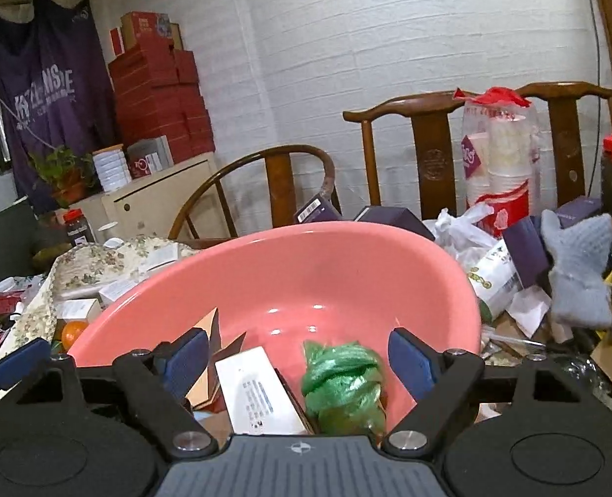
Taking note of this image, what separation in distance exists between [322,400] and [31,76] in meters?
1.90

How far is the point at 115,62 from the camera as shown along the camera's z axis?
1.31 meters

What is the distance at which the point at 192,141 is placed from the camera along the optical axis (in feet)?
5.07

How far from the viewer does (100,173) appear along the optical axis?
122.1cm

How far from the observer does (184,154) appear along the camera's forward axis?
1.50m

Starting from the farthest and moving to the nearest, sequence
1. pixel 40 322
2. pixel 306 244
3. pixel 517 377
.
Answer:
pixel 40 322
pixel 306 244
pixel 517 377

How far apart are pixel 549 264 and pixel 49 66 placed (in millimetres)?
2008

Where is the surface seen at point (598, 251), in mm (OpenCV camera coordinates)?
(256, 3, 248)

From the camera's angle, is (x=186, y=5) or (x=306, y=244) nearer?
(x=306, y=244)

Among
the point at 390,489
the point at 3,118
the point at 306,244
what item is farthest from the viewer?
the point at 3,118

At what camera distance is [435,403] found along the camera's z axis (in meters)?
0.07

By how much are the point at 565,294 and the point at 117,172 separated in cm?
139.4

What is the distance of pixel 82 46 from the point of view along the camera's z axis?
1463 millimetres

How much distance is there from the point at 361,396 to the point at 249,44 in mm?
1568

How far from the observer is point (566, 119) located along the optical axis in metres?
0.91

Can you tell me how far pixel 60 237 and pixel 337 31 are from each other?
4.108 ft

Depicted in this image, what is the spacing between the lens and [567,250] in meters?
0.25

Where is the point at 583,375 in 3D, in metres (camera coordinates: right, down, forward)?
(0.210, 0.097, 0.209)

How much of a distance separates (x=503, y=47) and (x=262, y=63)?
3.231 feet

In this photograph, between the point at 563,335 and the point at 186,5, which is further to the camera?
the point at 186,5

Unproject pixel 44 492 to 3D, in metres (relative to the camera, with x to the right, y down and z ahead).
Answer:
(-0.038, 0.036, 0.034)

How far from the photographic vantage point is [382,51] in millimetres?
1197

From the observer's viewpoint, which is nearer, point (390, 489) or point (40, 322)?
point (390, 489)
